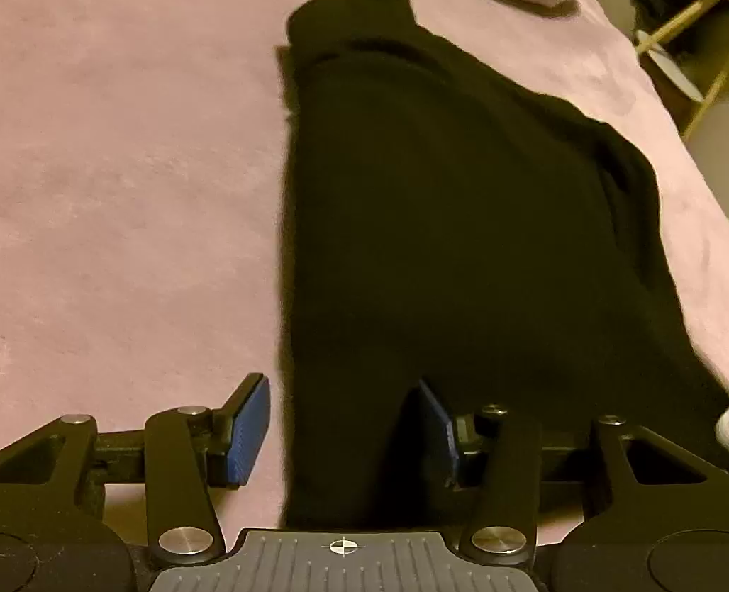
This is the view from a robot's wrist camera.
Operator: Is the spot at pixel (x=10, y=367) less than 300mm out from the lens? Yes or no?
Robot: Yes.
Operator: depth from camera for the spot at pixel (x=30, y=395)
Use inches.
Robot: 5.4in.
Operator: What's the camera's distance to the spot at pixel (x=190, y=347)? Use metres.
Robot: Somewhere near 0.172m.
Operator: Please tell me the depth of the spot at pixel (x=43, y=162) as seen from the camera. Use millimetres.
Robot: 178mm.
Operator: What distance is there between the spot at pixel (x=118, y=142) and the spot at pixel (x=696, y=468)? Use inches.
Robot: About 8.8in.
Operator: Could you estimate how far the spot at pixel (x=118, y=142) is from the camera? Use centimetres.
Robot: Around 19.9cm.
